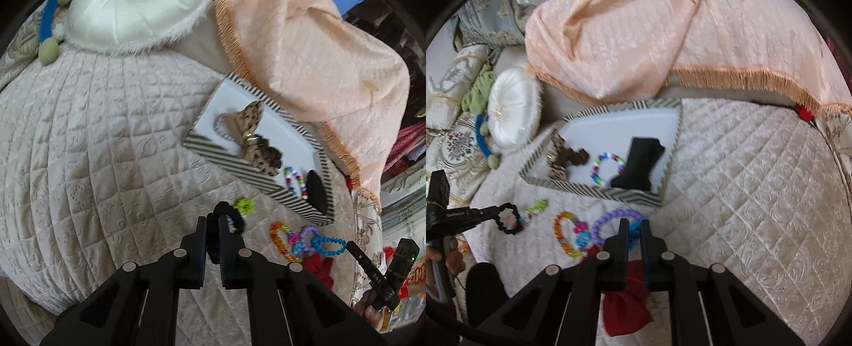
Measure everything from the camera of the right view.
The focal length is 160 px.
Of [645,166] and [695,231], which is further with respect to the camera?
[645,166]

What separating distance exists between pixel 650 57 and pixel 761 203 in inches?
13.78

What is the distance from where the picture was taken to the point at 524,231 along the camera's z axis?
0.799ft

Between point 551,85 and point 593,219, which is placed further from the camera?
point 551,85

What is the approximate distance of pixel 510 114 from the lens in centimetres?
42.8

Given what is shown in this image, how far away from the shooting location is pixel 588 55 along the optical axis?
0.36 meters

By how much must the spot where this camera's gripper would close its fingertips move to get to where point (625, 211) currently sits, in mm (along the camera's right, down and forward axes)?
(-9, 2, 80)

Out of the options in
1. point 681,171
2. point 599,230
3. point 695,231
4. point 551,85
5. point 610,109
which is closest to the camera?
point 695,231

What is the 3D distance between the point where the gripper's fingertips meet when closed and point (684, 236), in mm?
75

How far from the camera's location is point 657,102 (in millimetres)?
314

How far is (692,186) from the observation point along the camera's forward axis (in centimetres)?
20.6

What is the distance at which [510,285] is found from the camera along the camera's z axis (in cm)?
18.0

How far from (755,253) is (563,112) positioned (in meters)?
0.70

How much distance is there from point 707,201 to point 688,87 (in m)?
0.29

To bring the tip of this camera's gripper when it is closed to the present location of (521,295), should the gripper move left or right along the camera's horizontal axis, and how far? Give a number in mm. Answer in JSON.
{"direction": "left", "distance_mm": 47}

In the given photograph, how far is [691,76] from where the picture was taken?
296 mm

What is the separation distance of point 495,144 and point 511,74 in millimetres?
347

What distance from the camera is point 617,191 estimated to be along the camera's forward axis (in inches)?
7.74

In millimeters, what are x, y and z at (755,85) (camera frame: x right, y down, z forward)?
(268, -211, 231)

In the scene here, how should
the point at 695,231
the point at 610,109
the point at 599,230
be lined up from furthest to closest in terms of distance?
1. the point at 610,109
2. the point at 599,230
3. the point at 695,231

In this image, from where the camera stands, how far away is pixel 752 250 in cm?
12.9

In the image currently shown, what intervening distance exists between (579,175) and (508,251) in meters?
0.21

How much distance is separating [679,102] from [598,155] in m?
0.19

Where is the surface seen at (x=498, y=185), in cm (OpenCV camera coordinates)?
(-44.5, 1.2, 41.0)

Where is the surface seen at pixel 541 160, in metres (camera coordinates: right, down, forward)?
(-0.231, -0.055, 0.365)

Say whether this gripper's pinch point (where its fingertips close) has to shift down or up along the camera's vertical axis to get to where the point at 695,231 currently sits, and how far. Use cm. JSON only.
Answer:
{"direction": "down", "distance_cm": 2.0}
